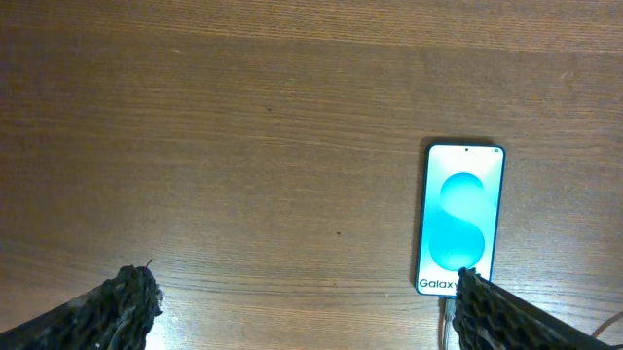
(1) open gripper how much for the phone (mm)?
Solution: about 75 millimeters
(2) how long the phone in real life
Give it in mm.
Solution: about 158 millimeters
